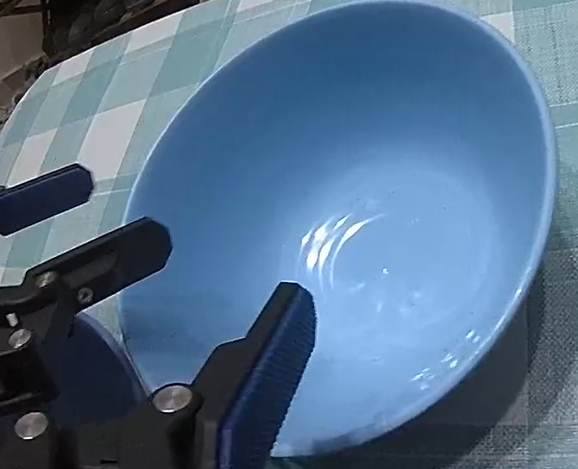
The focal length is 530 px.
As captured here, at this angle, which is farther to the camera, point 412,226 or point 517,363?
point 412,226

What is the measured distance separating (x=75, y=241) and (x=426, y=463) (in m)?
0.31

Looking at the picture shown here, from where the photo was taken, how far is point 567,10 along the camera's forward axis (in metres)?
0.25

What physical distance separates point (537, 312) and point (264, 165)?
137mm

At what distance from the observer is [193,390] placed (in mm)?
89

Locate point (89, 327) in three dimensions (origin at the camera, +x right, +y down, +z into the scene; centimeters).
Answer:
(-8.4, 3.8, 20.4)

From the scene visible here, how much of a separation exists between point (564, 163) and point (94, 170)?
0.36 metres

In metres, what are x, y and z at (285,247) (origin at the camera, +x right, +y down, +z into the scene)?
(-0.001, 0.006, 0.247)

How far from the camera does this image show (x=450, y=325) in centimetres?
20.1

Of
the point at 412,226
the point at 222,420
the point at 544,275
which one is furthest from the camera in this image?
the point at 412,226

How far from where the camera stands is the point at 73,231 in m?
0.41

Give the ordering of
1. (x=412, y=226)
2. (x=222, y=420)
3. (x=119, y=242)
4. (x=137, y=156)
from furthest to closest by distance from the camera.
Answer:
(x=137, y=156)
(x=412, y=226)
(x=119, y=242)
(x=222, y=420)

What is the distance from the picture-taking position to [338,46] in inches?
8.38

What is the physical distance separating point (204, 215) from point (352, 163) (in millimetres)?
72

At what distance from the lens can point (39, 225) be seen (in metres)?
0.45

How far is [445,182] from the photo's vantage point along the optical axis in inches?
8.61

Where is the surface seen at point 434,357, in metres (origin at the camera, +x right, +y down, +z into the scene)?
(0.053, 0.048, 0.195)

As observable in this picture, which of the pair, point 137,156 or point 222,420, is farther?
point 137,156

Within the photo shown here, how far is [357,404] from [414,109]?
12.1cm

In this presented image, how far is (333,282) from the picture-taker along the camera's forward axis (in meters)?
0.24

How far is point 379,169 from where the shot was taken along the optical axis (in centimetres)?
23.9

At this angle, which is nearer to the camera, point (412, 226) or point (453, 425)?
point (453, 425)

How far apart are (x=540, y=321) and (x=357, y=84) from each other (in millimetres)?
126
